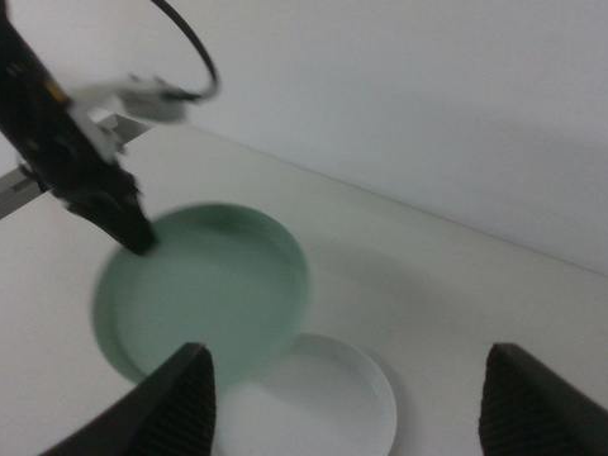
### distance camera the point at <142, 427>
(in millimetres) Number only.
82

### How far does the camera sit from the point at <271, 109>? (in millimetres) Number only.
829

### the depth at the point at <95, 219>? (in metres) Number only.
0.464

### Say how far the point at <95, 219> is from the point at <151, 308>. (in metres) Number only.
0.086

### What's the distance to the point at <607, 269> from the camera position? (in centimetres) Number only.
65.9

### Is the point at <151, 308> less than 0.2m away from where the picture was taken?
No

